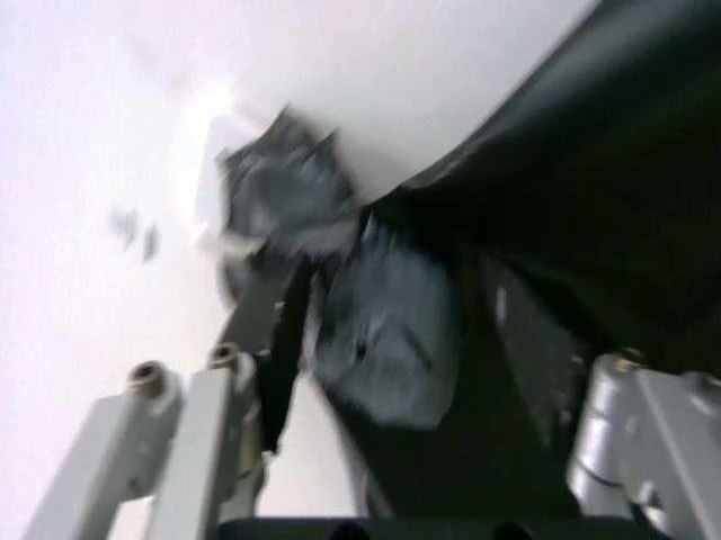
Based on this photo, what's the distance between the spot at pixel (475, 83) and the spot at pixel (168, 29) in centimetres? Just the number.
13.3
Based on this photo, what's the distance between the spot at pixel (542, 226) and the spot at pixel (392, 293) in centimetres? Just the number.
6.2
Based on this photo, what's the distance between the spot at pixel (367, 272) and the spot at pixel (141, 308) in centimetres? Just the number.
16.5
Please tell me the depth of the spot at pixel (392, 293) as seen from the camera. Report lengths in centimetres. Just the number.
13.2
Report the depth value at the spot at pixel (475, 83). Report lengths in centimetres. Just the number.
13.5
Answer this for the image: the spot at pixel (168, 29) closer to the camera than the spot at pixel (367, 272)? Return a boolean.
False
